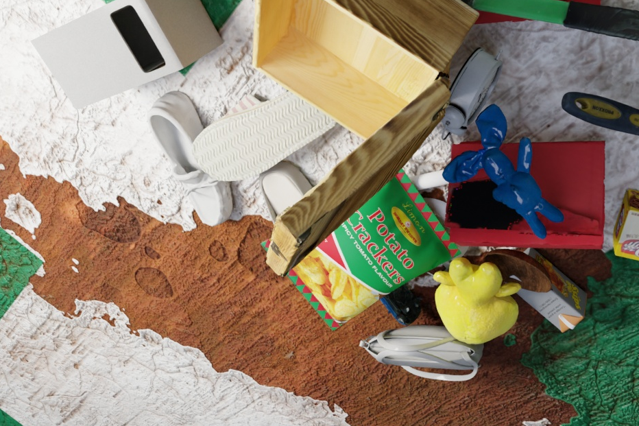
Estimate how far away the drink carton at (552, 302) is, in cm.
99.6
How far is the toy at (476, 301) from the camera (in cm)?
96.8
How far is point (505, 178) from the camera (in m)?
0.752
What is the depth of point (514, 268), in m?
0.908
